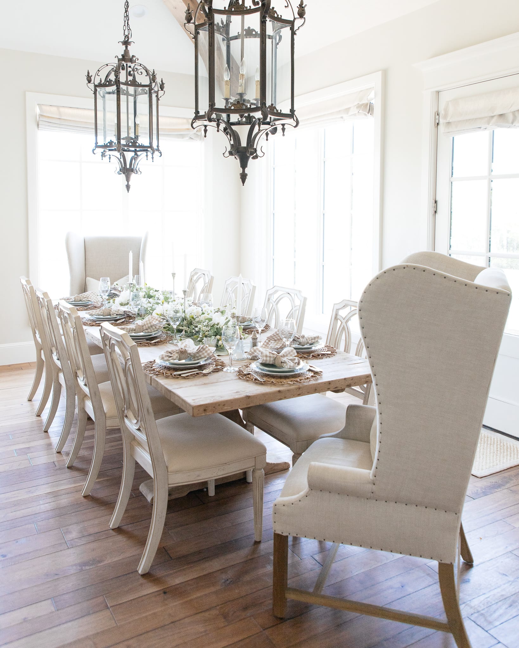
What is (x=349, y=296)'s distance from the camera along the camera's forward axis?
4.95 meters

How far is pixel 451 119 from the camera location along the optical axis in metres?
3.68

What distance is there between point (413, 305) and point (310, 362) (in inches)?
40.5

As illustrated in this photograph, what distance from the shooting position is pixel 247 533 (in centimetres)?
236

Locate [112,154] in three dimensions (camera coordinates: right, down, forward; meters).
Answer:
(-1.03, -1.19, 3.94)

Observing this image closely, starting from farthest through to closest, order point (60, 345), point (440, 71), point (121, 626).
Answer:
point (440, 71) → point (60, 345) → point (121, 626)

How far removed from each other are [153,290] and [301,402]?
1354mm

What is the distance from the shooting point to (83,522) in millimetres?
2461

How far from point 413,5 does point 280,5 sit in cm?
124

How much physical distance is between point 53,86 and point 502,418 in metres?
4.79

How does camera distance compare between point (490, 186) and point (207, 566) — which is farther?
point (490, 186)

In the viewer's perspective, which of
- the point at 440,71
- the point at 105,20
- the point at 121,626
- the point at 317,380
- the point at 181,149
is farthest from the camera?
the point at 181,149

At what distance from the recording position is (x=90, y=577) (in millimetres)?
2064

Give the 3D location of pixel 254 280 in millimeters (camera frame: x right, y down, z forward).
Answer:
(-58, -480, 6203)

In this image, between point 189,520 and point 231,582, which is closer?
point 231,582

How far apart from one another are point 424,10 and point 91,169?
134 inches

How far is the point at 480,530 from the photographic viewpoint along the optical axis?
2381 mm

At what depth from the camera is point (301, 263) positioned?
5566 mm

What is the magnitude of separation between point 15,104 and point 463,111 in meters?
3.90

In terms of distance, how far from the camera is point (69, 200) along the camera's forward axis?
18.3 ft

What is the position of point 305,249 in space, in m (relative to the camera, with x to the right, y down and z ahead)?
(0.45, -0.72, 5.47)

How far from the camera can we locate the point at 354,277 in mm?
4879
